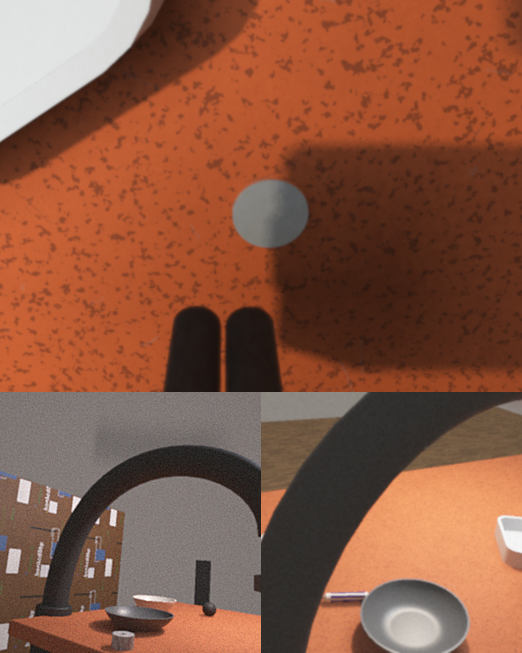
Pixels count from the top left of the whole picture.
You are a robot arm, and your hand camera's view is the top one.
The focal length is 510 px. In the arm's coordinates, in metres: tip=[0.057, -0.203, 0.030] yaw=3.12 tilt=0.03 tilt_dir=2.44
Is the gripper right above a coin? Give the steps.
Coin: at (270, 212)
Where the gripper would land: (219, 194)
Offset right in the image: about 0.014 m
Offset up in the image: about -0.005 m
Image right, in the arm's axes = (cos(yaw), sin(yaw)) = (cos(3.12), sin(3.12)) = (-1.000, 0.022)
Image up, in the arm's axes = (-sin(yaw), cos(yaw)) = (-0.022, -1.000)
Move = offset right * image right + offset up * image up = 0.014 * (-1.000, 0.022) + (-0.005) * (-0.022, -1.000) = (-0.014, 0.005) m
New position = tip + move = (0.057, -0.203) + (-0.014, 0.005) = (0.043, -0.198) m
Distance to move = sqrt((-0.014)^2 + 0.005^2) = 0.015 m
Lined up (within 0.02 m)? 0.015 < 0.02, so yes
